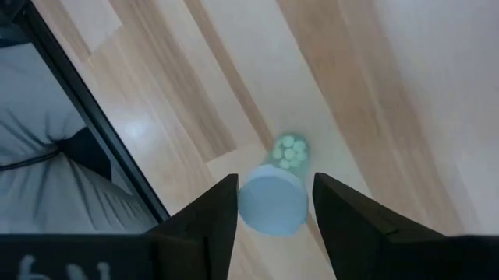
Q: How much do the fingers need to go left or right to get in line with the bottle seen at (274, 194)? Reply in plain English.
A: It comes to 0.2 centimeters to the left.
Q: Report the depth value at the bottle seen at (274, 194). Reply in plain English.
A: Roughly 9.4 centimeters.
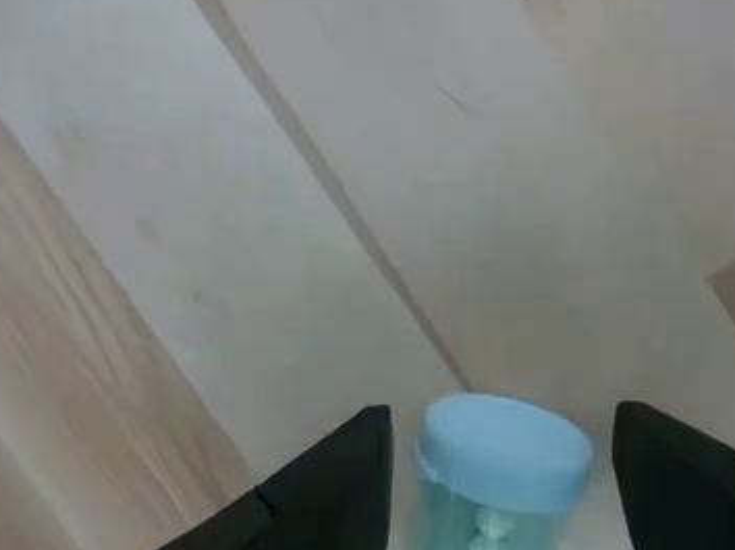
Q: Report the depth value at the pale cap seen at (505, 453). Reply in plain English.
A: Roughly 10.1 centimeters.
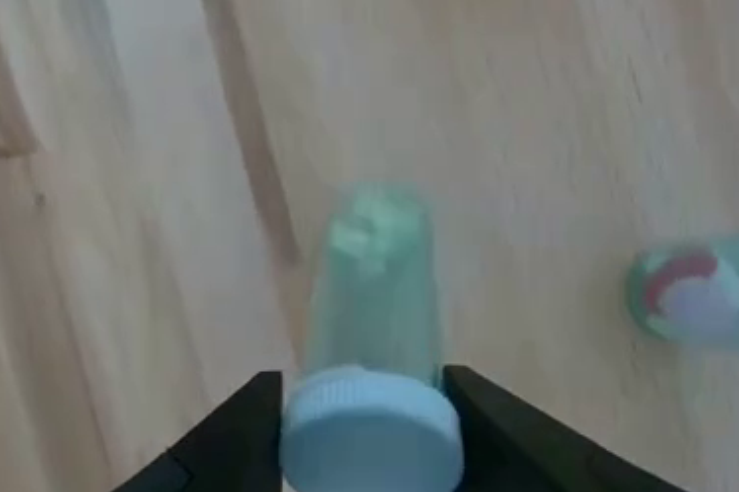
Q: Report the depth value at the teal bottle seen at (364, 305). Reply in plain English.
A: Roughly 10.3 centimeters.
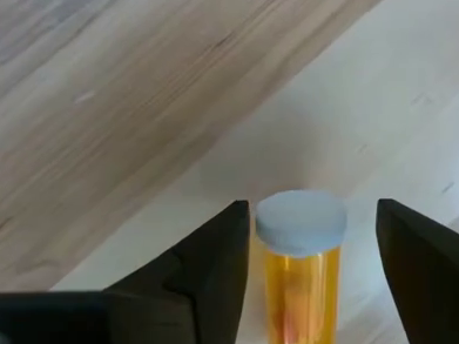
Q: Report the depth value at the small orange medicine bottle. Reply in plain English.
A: Roughly 10.9 centimeters.
